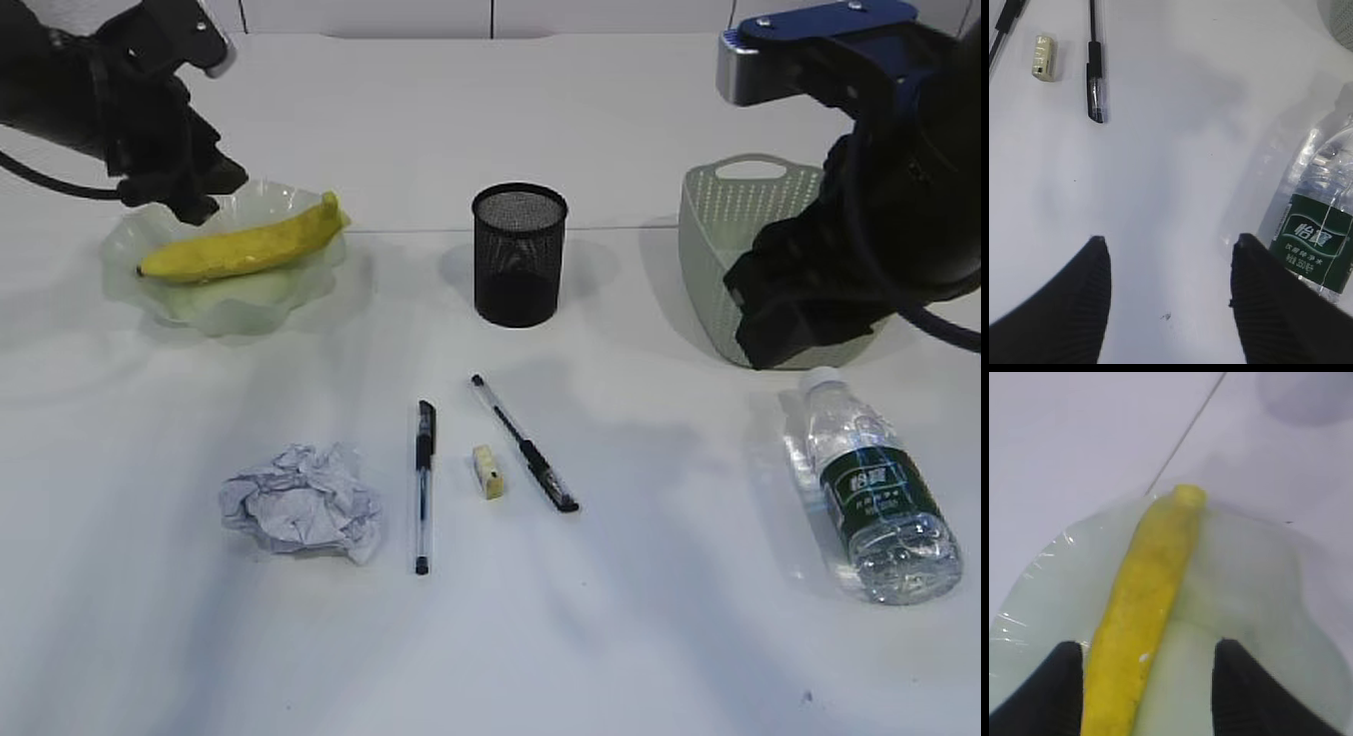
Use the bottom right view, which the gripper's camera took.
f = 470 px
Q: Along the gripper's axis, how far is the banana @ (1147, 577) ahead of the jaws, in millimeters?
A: 142mm forward.
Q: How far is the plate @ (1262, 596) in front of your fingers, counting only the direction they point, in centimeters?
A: About 14.7cm, forward only.
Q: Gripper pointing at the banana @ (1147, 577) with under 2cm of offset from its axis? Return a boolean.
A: false
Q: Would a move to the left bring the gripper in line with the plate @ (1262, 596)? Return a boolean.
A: false
